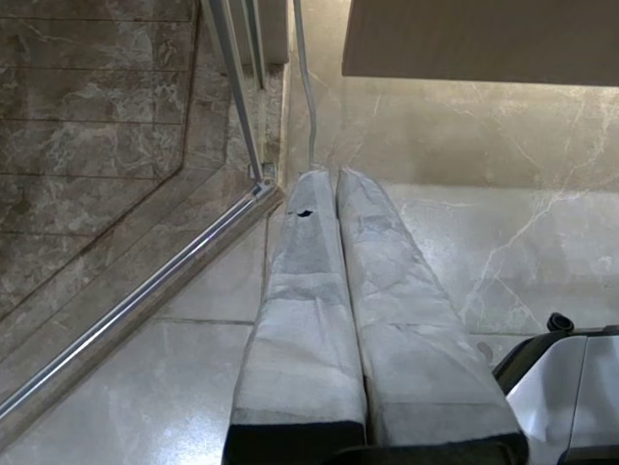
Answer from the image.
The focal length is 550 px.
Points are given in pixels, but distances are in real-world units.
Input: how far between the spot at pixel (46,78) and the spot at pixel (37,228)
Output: 22.2 centimeters
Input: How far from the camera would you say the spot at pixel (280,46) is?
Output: 69.3 centimeters
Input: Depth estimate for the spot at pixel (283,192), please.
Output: 71.4 centimeters
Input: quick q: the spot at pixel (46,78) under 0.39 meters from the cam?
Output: Nope
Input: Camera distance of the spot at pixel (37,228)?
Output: 70.0 centimeters
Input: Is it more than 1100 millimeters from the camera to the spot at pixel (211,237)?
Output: Nope
